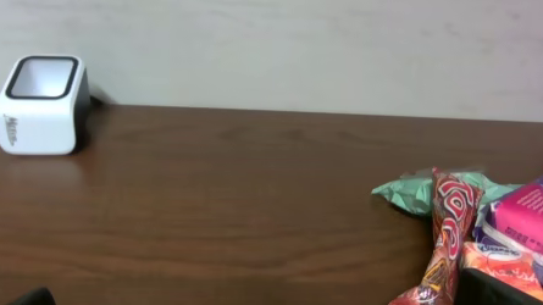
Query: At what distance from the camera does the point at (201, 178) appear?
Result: 43.2 centimetres
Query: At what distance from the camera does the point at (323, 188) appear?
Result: 44.0 centimetres
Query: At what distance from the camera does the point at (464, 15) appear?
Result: 56.2 centimetres
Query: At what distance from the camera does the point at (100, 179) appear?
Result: 41.0 centimetres
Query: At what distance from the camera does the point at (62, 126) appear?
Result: 41.7 centimetres
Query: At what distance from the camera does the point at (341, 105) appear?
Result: 60.8 centimetres
